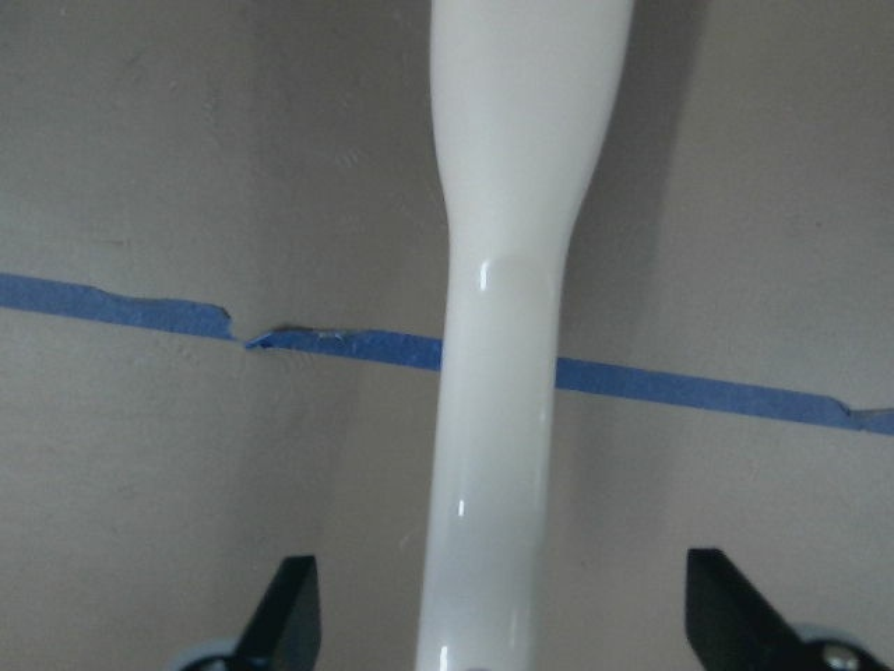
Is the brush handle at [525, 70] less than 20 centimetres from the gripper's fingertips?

yes

